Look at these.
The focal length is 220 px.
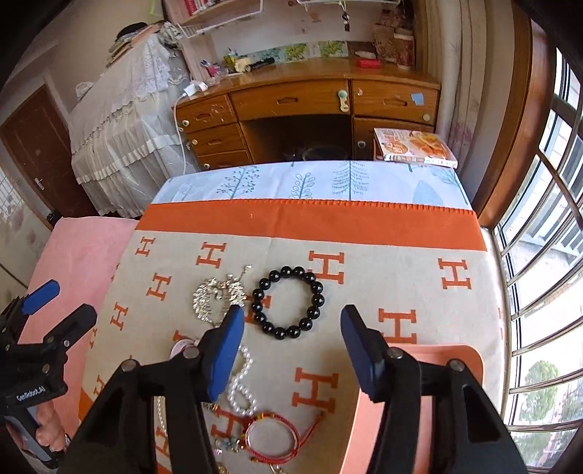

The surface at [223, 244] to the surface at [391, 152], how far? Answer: around 512 mm
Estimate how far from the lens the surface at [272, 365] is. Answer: around 224 mm
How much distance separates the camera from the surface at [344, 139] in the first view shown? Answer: around 983 mm
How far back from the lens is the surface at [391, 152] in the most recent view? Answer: around 538 mm
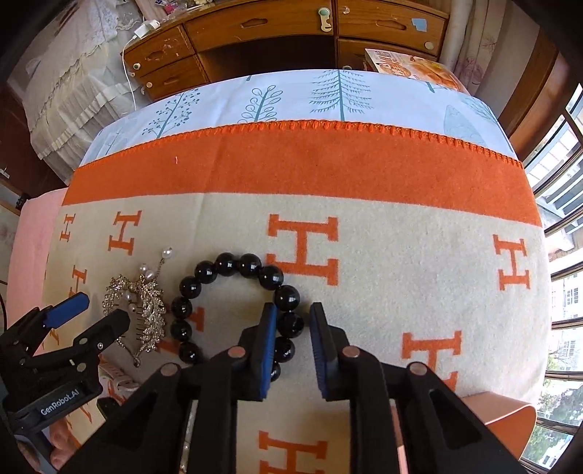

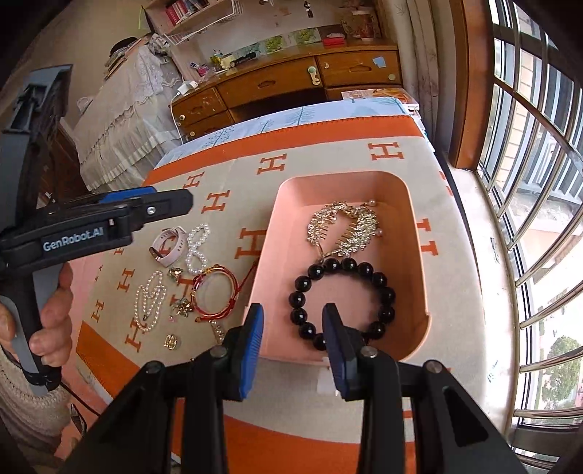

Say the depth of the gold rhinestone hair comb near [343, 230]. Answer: around 225 mm
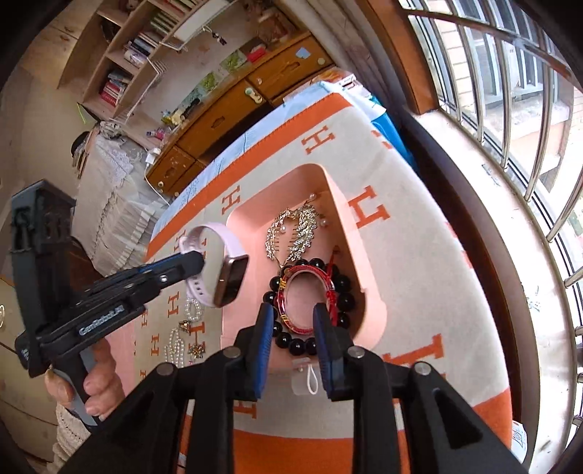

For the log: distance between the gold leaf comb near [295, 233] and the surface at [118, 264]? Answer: around 2139 mm
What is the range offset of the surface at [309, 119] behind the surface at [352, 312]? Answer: around 166 mm
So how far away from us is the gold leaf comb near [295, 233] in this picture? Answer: around 218 mm
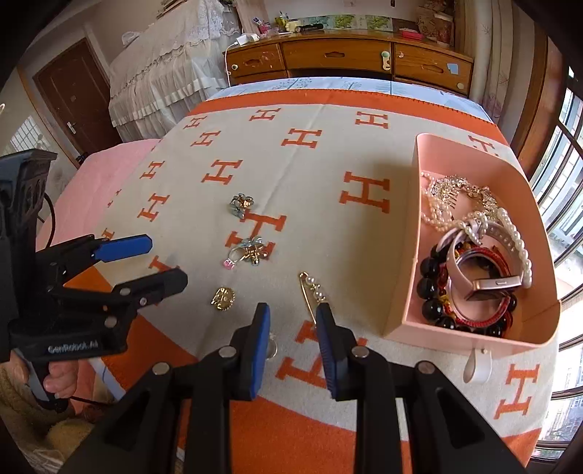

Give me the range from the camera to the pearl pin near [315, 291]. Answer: around 158 mm
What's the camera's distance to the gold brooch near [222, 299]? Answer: around 169 mm
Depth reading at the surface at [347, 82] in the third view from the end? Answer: around 713 mm
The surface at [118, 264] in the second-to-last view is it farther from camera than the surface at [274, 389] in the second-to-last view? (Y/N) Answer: Y
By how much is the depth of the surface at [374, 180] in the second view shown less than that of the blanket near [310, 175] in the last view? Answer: 72 mm
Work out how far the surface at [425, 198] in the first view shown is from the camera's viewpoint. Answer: around 308 mm
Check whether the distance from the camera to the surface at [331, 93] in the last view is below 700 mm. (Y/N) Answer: Y
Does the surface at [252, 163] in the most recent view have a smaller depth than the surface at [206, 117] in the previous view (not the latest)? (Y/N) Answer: Y
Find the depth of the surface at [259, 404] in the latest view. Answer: around 124 mm
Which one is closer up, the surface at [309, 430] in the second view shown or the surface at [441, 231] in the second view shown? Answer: the surface at [309, 430] in the second view shown
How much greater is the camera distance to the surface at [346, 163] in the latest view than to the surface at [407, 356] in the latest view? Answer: around 98 mm
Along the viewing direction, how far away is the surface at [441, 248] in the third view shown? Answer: around 184 mm
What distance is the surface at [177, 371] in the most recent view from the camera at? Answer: around 65 mm
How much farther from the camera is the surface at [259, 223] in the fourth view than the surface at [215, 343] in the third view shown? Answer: 64 mm
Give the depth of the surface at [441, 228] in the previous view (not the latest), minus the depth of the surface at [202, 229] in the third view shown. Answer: -157 mm
